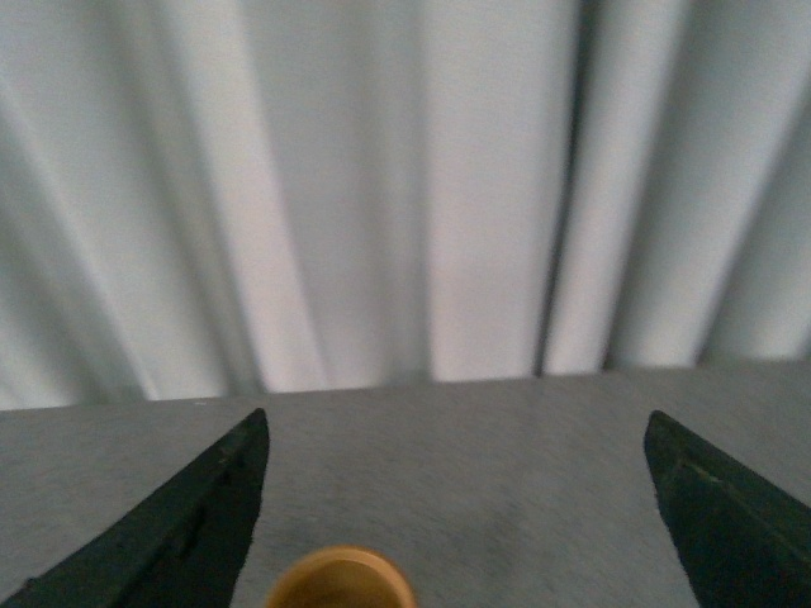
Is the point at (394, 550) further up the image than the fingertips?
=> No.
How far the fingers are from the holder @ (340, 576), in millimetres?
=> About 224 millimetres.
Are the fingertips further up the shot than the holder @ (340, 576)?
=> Yes.
